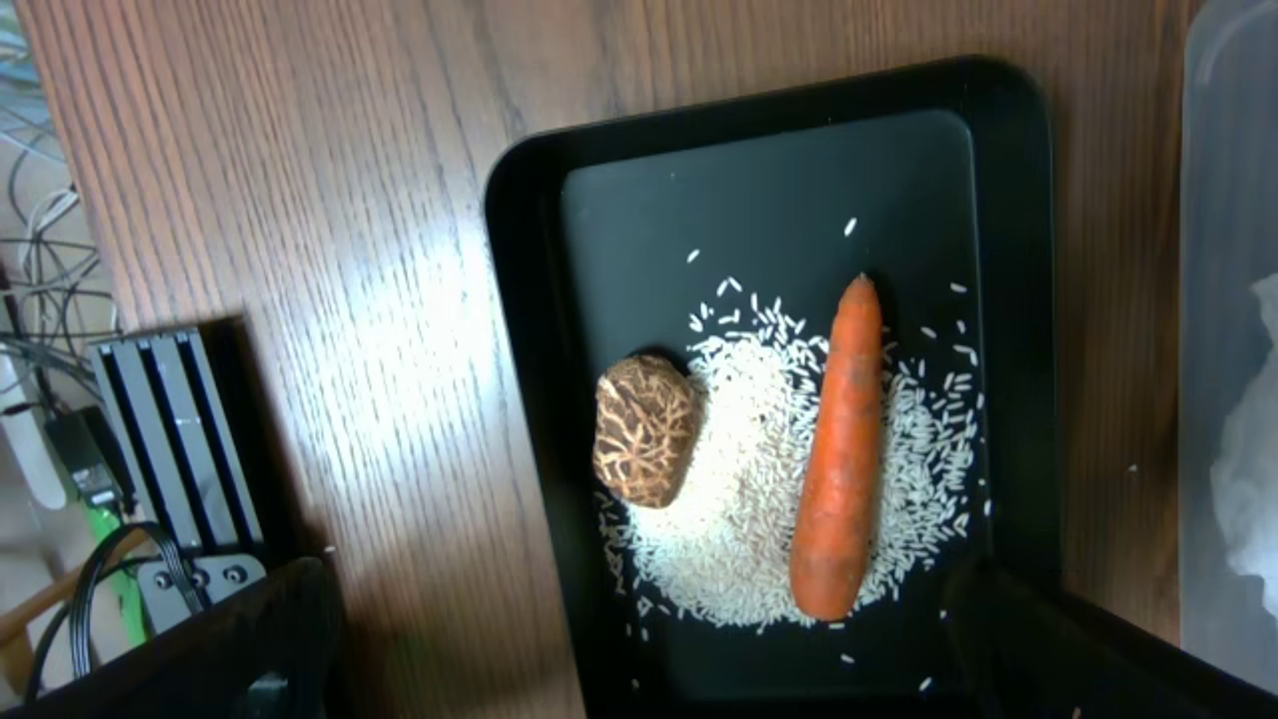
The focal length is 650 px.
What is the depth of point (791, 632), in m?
0.293
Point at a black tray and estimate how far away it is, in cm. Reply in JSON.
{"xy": [907, 150], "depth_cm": 23.9}
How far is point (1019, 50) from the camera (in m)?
0.229
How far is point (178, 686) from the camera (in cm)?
6.3
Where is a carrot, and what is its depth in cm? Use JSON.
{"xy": [841, 486], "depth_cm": 25.0}
